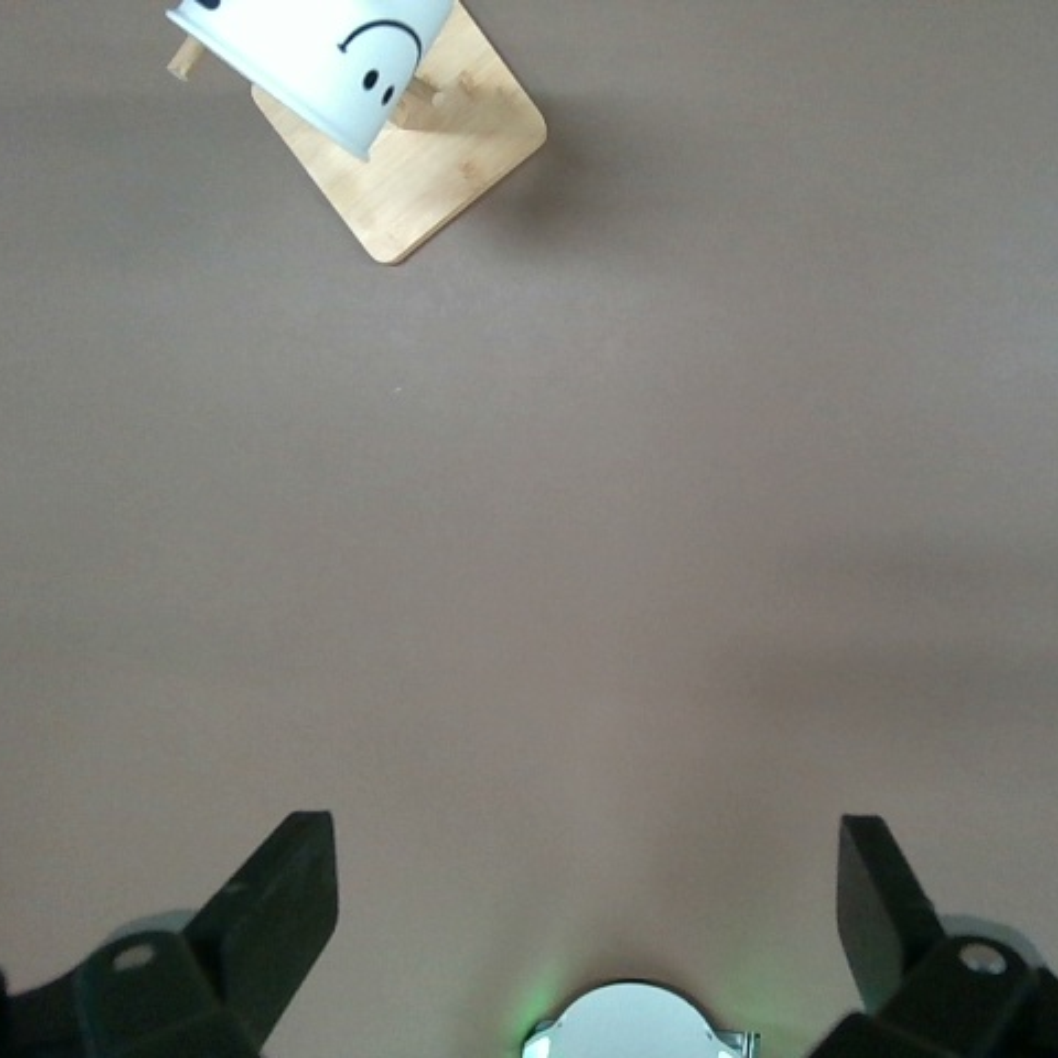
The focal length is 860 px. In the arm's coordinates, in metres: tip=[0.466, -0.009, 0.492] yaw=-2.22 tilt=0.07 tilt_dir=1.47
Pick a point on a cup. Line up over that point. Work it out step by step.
Cup: at (338, 56)
Going straight down, the gripper lands at: (665, 539)
Gap right in the image ≈ -0.128 m
Gap up in the image ≈ 0.244 m
Image right, in the arm's axes = (cos(yaw), sin(yaw)) = (cos(-2.22), sin(-2.22)) = (-0.605, -0.797)
Image up, in the arm's axes = (-sin(yaw), cos(yaw)) = (0.797, -0.605)
Move = gap right · image right + gap up · image up = -0.128 · (-0.605, -0.797) + 0.244 · (0.797, -0.605) = (0.272, -0.046) m
New position = tip + move = (0.466, -0.009) + (0.272, -0.046) = (0.738, -0.055) m
Length of the move = √(0.272² + (-0.046)²) = 0.276 m
Lined up before moving (within 0.02 m)? 0.276 ≥ 0.02, so no
